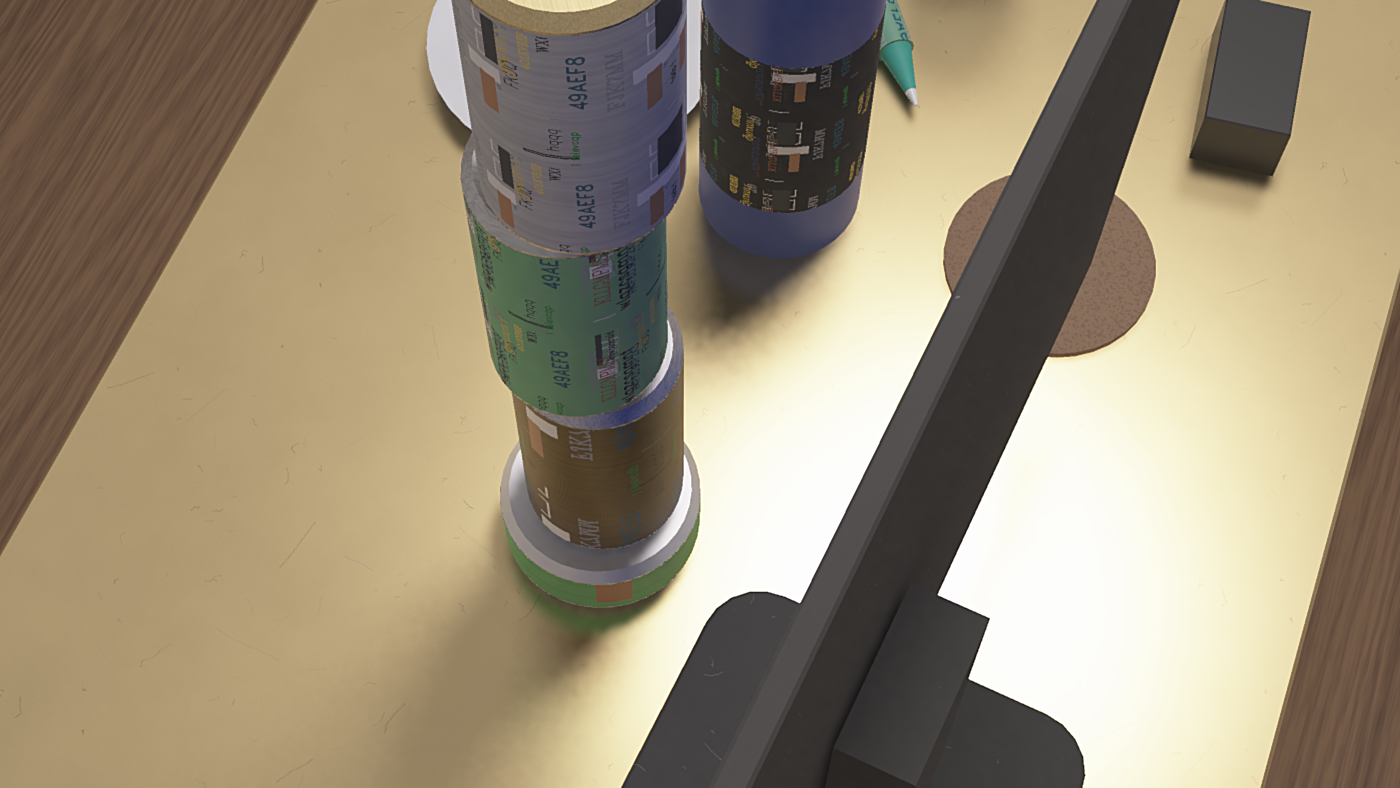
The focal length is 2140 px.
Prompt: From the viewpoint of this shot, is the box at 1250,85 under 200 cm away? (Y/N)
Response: Y.

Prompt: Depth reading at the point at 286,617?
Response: 91 cm.

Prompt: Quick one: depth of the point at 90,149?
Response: Roughly 188 cm.

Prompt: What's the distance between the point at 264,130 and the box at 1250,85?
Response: I'd say 47 cm.

